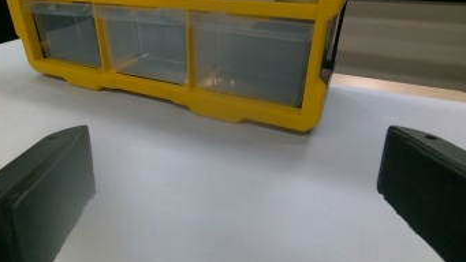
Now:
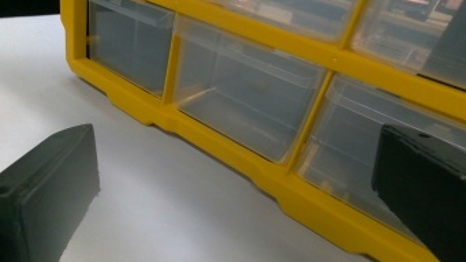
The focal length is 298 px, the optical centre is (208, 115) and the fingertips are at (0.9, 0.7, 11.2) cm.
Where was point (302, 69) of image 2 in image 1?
[174, 15]
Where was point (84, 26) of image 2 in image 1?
[35, 35]
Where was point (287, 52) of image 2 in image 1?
[163, 7]
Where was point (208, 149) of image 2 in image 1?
[141, 91]
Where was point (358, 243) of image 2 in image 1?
[239, 114]
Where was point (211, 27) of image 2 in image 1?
[116, 6]
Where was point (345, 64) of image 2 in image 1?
[192, 4]
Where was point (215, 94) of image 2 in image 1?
[146, 59]
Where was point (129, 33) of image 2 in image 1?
[72, 34]
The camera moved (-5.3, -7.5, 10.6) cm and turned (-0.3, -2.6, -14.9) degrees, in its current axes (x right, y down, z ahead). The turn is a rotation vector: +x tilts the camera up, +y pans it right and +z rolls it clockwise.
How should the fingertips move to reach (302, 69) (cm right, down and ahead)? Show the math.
Match in image 1: (174, 15)
Lens distortion: small
With the camera's turn undone = (174, 15) rotated by (0.3, 2.6, 14.9) degrees = (214, 10)
Disparity in x = 214 − 302 = -88 px
Pixels from centre = 214 − 208 = 6 px
Depth = (focal length × move right − pixels from centre × move ahead) ÷ disparity = (298 × (-5.3) − 6 × 10.6) ÷ (-88) = (-1579.4 − 63.6) ÷ (-88) = -1643 ÷ (-88) = 18.7 cm
Right of the camera = (x − centre x) × depth ÷ focal length = (302 − 208) × 18.7 ÷ 298 = 5.9 cm
Down from the camera = (y − centre y) × depth ÷ focal length = (69 − 115) × 18.7 ÷ 298 = -2.9 cm
From the fingertips = (right, down, depth) − fingertips = (5.9, -2.9, 18.7) − (0.9, 0.7, 11.2) = (5.0, -3.6, 7.5) cm
Would the fingertips close on that exact spot? no
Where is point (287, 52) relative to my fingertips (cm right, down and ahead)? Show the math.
Match in image 1: (163, 7)
Lens distortion: small
With the camera's turn undone = (163, 7) rotated by (0.3, 2.6, 14.9) degrees = (206, -1)
Disparity in x = 206 − 287 = -81 px
Pixels from centre = 206 − 208 = -2 px
Depth = (focal length × move right − pixels from centre × move ahead) ÷ disparity = (298 × (-5.3) − (-2) × 10.6) ÷ (-81) = (-1579.4 − (-21.2)) ÷ (-81) = -1558.2 ÷ (-81) = 19.2 cm
Right of the camera = (x − centre x) × depth ÷ focal length = (287 − 208) × 19.2 ÷ 298 = 5.1 cm
Down from the camera = (y − centre y) × depth ÷ focal length = (52 − 115) × 19.2 ÷ 298 = -4.1 cm
From the fingertips = (right, down, depth) − fingertips = (5.1, -4.1, 19.2) − (0.9, 0.7, 11.2) = (4.2, -4.8, 8.0) cm
Would the fingertips close on that exact spot? no
